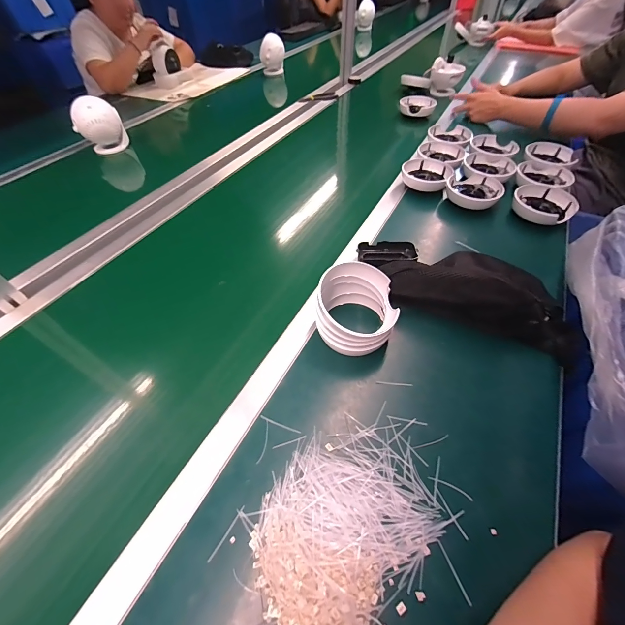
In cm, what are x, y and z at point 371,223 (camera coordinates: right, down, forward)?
(13.1, -19.7, 65.1)

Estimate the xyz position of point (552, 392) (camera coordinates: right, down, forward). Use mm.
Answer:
(345, 115, 423)

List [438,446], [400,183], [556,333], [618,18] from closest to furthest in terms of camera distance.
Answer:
[438,446]
[556,333]
[400,183]
[618,18]

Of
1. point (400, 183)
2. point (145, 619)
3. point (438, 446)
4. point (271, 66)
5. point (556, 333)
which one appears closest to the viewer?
point (145, 619)

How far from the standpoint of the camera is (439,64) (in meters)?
1.127

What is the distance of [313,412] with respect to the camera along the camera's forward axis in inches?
15.50

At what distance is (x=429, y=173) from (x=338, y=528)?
76.1 centimetres

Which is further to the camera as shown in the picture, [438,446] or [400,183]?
[400,183]

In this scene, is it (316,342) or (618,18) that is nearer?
(316,342)

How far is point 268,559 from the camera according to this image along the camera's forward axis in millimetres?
295

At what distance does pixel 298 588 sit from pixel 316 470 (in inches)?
4.01

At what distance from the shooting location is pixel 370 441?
367mm

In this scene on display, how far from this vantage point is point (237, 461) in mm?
356

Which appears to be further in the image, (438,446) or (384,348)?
(384,348)

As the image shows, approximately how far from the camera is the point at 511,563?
0.295m

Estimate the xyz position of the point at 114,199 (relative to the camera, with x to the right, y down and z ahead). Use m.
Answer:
(-0.679, -0.388, 1.012)

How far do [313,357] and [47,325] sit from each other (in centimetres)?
55.4

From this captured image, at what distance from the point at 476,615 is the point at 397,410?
19.6 centimetres

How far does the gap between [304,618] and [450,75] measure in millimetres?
1525

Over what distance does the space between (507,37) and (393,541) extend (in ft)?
8.542

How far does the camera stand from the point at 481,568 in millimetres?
293

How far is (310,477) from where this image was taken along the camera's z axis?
338mm

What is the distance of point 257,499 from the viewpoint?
331mm
